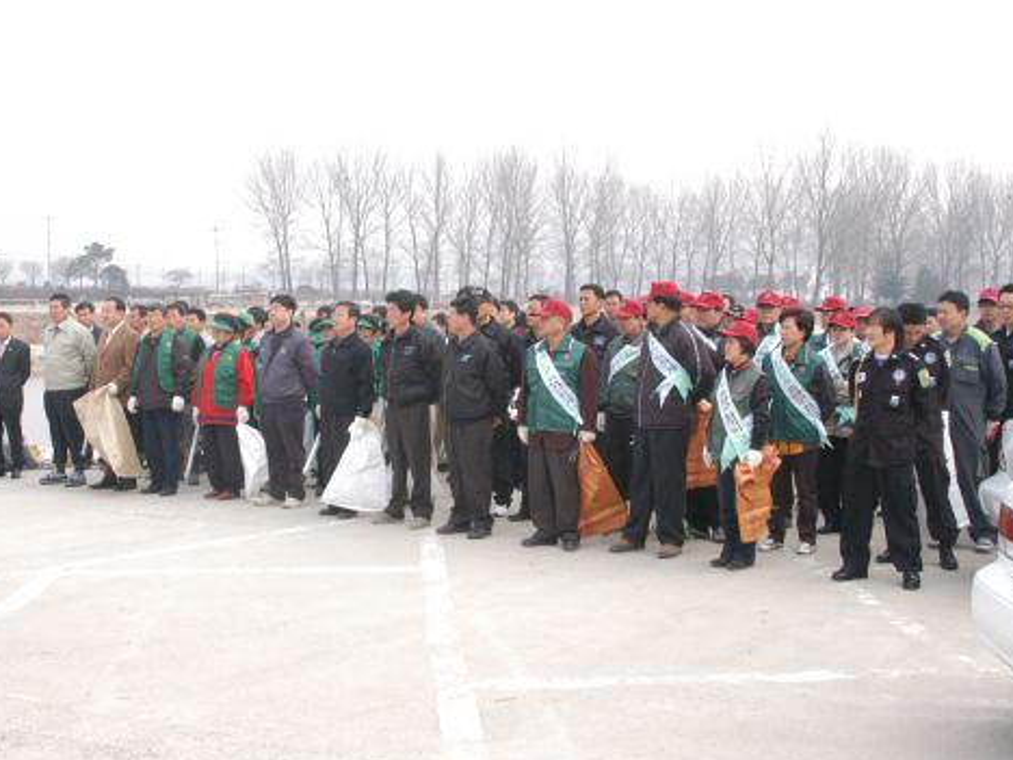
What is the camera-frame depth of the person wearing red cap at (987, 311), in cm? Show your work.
Edges: (987, 287), (987, 334)
Physical size parallel to the image plane ~ 39.4 cm
Size in the image = 334 - 287 = 47 px
Focal length ~ 1080 px
Distance from the camera = focal length * physical size / size in the image = 1080 * 39.4 / 47 = 905.4 cm
